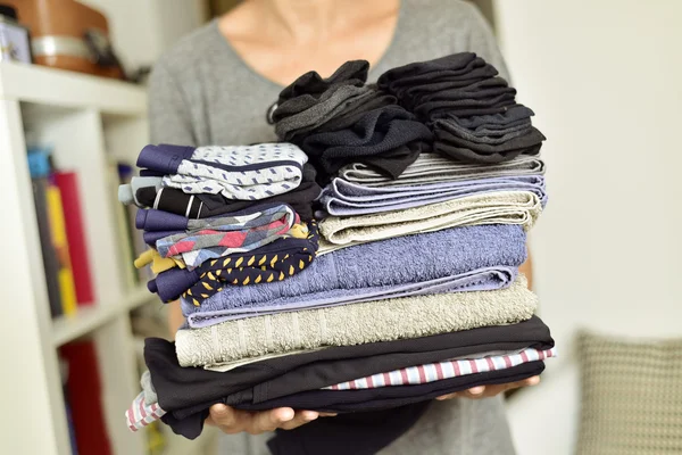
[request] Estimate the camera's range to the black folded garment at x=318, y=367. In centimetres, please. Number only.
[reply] 73
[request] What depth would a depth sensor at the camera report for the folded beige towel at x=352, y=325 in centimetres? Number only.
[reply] 73
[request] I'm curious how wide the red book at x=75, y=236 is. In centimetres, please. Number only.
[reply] 3
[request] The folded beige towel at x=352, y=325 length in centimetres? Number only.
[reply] 34
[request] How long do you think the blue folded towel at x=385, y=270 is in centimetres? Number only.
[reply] 33
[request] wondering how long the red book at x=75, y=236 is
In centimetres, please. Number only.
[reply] 22
